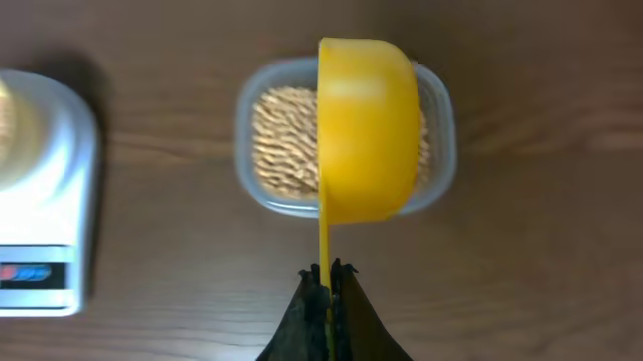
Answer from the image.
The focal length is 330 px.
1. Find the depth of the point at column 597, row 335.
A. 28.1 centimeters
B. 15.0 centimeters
A.
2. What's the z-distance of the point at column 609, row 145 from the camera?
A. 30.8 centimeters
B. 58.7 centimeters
A.
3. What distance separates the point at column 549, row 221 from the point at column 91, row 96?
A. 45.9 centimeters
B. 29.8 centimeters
A.
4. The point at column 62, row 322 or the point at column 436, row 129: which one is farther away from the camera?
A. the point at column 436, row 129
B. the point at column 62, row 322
B.
